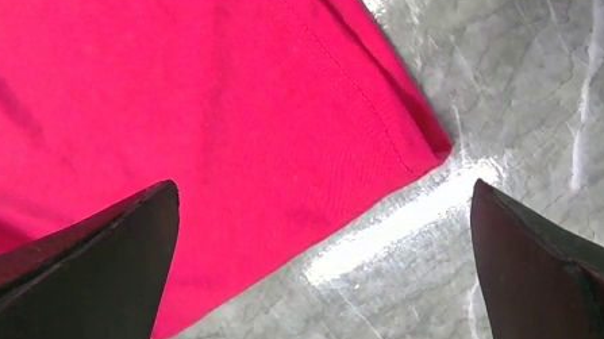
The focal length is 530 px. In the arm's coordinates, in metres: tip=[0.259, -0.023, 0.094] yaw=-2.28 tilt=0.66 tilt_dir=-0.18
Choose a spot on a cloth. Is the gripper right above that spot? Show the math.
Cloth: at (127, 18)
Where the gripper would land: (398, 119)
Offset right in the image ≈ -0.139 m
Offset up in the image ≈ 0.035 m
Image right, in the arm's axes = (cos(yaw), sin(yaw)) = (cos(-2.28), sin(-2.28)) = (-0.651, -0.759)
Image up, in the arm's axes = (-sin(yaw), cos(yaw)) = (0.759, -0.651)
Move = offset right * image right + offset up * image up = -0.139 * (-0.651, -0.759) + 0.035 * (0.759, -0.651) = (0.117, 0.083) m
New position = tip + move = (0.259, -0.023) + (0.117, 0.083) = (0.376, 0.060) m
Length of the move = sqrt(0.117^2 + 0.083^2) = 0.143 m
Lined up (within 0.02 m)? 0.143 >= 0.02, so no
